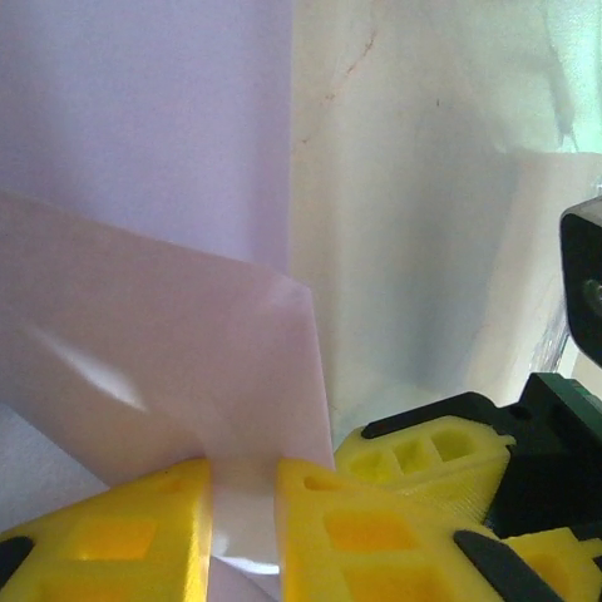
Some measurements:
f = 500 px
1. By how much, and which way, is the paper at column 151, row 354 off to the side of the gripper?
14 mm left, roughly.
